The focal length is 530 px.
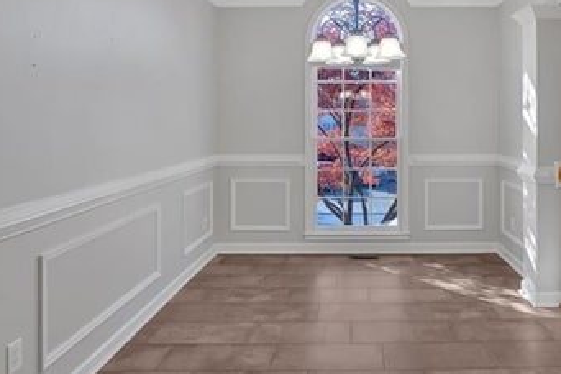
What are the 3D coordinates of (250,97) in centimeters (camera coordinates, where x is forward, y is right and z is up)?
(567, -31, 97)

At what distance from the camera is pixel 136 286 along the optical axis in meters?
3.83

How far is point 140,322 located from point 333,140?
2702mm

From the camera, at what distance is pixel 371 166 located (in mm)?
5643

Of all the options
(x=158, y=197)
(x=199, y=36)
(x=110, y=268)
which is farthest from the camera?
(x=199, y=36)

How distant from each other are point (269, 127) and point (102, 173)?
2683mm

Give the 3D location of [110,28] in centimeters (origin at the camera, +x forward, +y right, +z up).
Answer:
(323, -100, 95)

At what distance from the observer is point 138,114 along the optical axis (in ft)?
12.1

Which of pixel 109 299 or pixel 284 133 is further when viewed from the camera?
pixel 284 133

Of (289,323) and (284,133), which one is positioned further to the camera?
(284,133)

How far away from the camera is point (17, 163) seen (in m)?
2.45

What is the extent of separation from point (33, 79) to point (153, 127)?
1.46 m

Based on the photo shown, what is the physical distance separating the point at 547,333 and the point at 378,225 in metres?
2.46

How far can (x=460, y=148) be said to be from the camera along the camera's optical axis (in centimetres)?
539

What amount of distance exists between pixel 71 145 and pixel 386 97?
3.51 metres

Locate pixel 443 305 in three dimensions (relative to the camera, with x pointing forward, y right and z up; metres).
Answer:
(3.97, 1.24, -0.89)

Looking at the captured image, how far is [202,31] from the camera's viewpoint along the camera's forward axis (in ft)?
16.8

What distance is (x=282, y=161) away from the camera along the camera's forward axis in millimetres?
5692

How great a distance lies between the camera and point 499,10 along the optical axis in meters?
5.06

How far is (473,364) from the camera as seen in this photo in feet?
9.94

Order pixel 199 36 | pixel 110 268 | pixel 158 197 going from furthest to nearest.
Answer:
pixel 199 36 > pixel 158 197 > pixel 110 268

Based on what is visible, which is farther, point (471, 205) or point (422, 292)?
point (471, 205)

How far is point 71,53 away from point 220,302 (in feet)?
7.49
